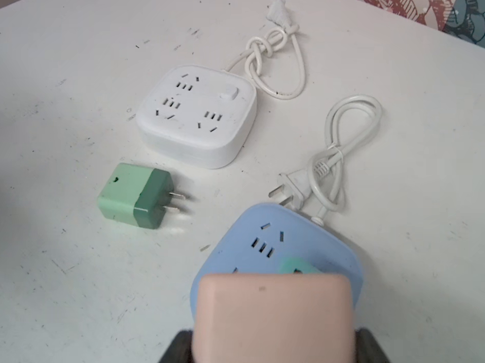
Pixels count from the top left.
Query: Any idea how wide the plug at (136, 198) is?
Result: 0.051 metres
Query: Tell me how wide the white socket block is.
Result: 0.102 metres
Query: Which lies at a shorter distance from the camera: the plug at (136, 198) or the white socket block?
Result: the plug
